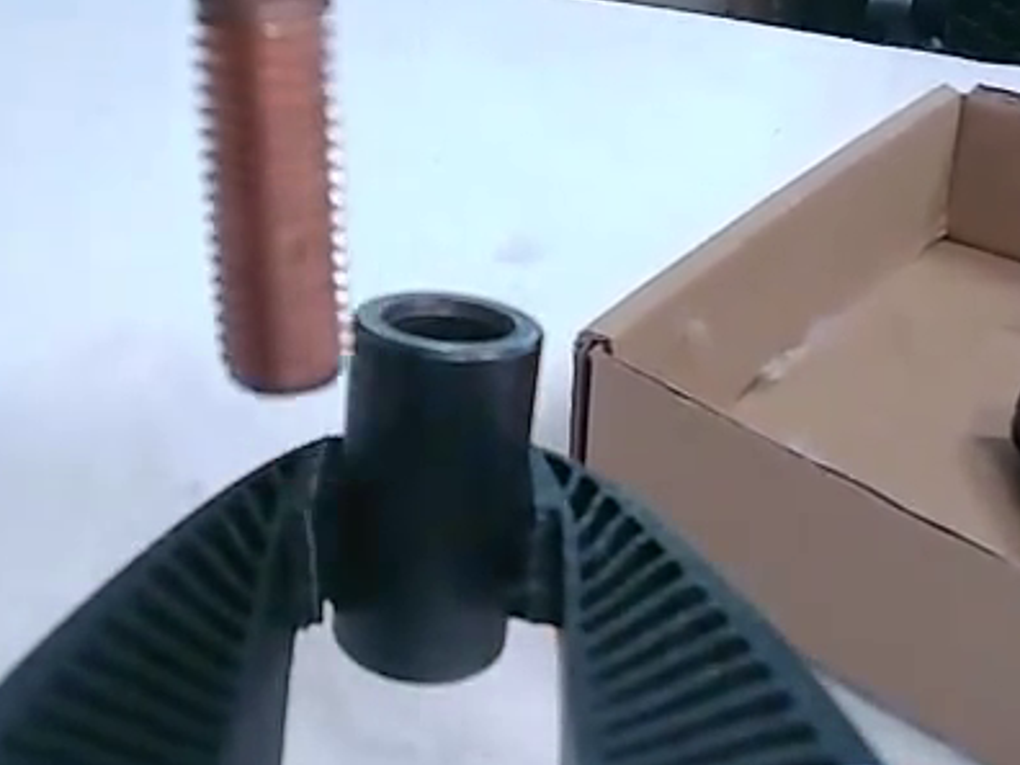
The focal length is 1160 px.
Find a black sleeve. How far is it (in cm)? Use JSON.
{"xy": [441, 379], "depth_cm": 11.3}
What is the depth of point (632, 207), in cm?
35.2
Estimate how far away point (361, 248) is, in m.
0.338
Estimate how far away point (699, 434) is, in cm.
18.4
